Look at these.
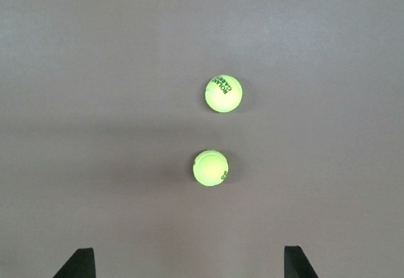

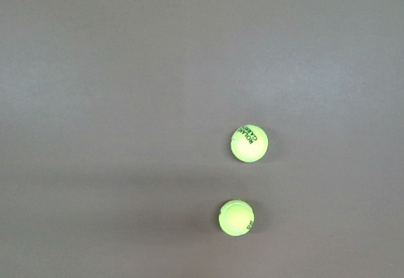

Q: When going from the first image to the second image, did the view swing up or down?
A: Up
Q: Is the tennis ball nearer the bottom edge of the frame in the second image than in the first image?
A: Yes
